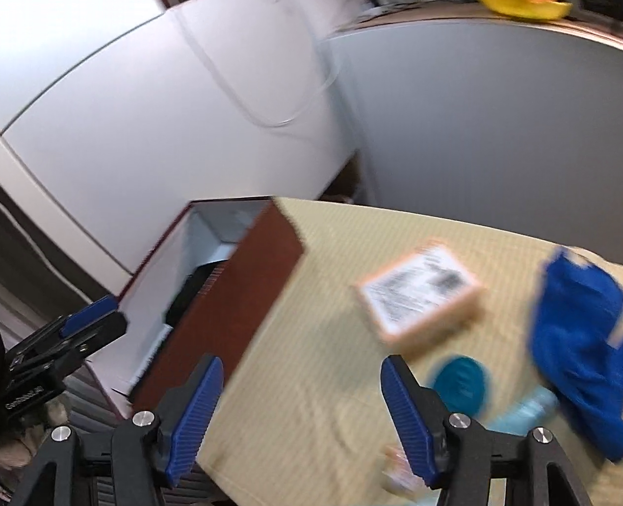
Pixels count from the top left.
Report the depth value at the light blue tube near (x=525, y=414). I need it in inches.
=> 6.6 inches
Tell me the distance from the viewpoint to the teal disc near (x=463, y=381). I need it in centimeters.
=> 20.1 centimeters
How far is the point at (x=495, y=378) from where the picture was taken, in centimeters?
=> 21.3 centimeters
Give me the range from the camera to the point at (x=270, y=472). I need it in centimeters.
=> 22.6 centimeters
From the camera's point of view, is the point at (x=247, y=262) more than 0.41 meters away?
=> no
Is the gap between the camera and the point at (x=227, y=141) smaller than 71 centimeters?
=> yes
